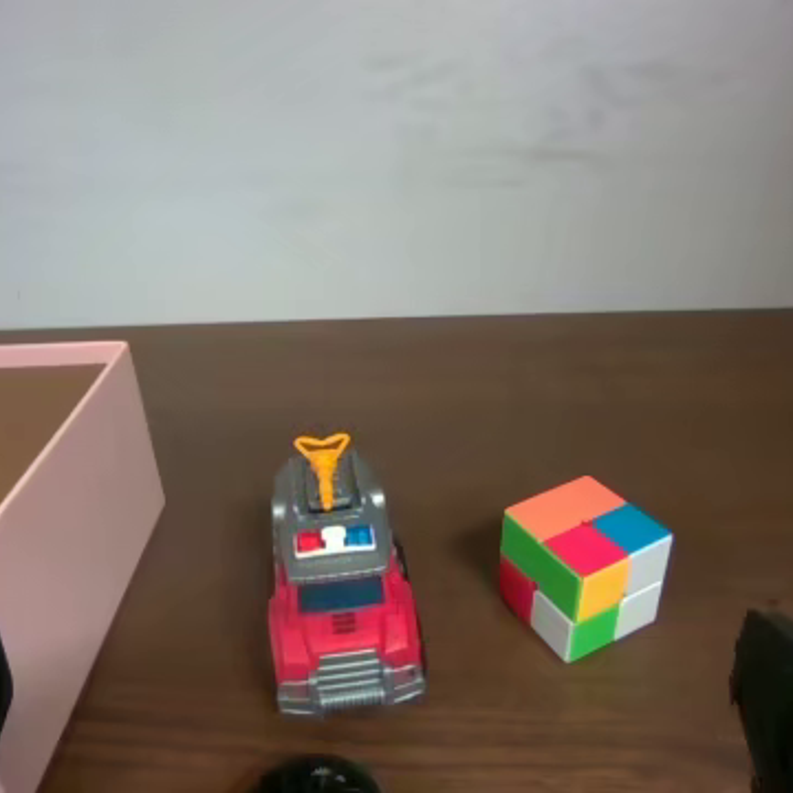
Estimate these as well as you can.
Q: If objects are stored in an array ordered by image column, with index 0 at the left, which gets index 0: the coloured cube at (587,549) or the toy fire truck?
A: the toy fire truck
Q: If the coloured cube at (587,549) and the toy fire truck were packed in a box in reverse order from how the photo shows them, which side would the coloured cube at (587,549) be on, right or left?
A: left
